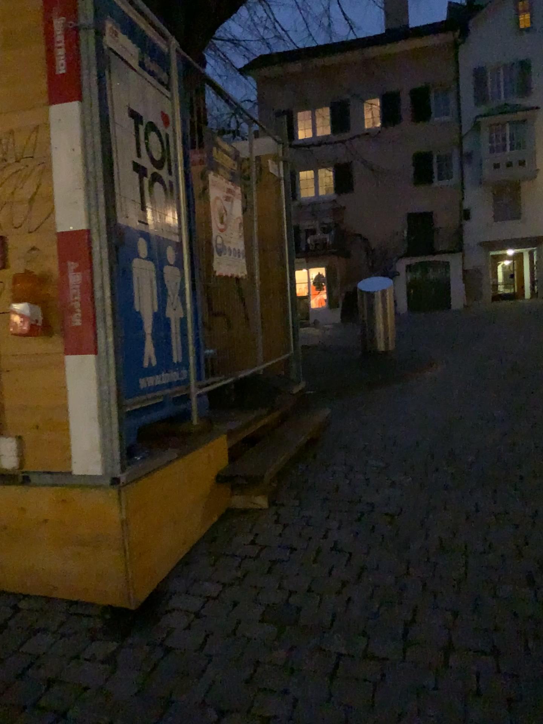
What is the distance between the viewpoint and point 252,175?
4324 millimetres

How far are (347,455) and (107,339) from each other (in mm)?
2375

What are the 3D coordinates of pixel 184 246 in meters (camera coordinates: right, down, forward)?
(-0.47, -0.59, 3.25)

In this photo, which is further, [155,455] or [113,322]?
[155,455]

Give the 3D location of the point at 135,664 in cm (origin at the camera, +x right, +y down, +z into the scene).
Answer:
(-47, 108, 208)

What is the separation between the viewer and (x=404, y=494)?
353 centimetres

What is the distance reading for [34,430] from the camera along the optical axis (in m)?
2.57

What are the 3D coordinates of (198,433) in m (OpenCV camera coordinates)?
(-0.41, 0.45, 3.41)

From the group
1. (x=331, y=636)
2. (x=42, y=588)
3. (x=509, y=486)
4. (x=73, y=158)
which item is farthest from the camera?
(x=509, y=486)

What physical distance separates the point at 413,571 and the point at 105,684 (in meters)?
1.37

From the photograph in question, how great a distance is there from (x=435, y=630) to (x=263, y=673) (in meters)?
0.69

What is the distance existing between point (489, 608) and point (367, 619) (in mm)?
489

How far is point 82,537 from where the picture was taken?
2.48 m

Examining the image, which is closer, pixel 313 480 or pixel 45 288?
pixel 45 288

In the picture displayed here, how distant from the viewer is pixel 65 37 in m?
2.39

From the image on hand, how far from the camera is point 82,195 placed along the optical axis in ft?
7.87

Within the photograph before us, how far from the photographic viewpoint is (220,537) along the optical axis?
3.07 meters

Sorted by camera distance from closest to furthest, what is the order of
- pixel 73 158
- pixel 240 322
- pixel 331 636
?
pixel 331 636 → pixel 73 158 → pixel 240 322

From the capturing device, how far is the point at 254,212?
4398mm

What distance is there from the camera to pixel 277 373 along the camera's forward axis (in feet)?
15.6

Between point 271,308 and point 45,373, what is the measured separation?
8.78 feet

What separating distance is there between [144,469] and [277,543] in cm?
84

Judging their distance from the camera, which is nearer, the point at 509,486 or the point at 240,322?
the point at 509,486
